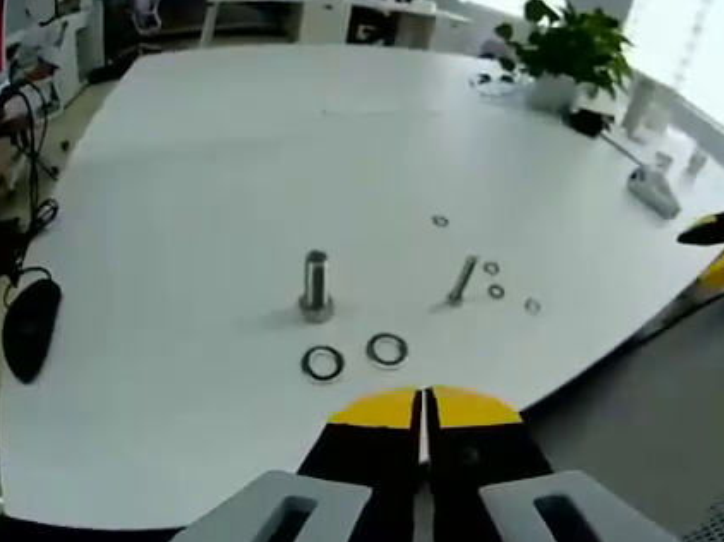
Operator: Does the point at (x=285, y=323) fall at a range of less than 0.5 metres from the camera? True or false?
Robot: True.
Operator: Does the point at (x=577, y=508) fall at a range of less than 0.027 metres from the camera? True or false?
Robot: False.
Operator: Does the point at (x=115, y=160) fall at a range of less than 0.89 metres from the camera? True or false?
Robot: True.
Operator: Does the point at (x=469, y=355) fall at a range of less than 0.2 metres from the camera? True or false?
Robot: False.
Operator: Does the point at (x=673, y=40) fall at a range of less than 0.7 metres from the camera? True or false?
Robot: False.
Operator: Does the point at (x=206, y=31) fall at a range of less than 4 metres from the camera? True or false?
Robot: True.
